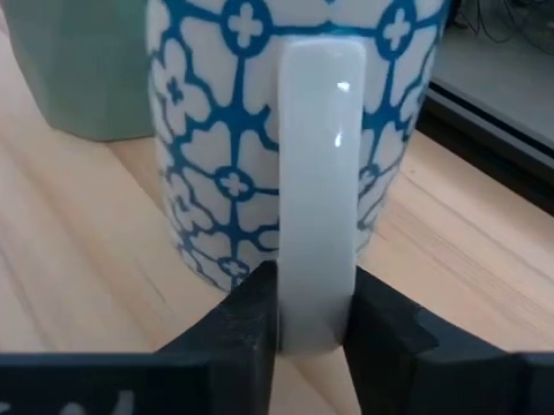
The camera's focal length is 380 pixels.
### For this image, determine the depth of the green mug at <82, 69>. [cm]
14.4 cm

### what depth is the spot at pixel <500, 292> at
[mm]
142 mm

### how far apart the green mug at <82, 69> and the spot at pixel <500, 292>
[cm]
18.3 cm

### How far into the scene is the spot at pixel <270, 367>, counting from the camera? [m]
0.087 m

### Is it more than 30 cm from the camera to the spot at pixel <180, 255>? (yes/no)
no

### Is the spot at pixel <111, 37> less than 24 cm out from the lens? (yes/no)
yes

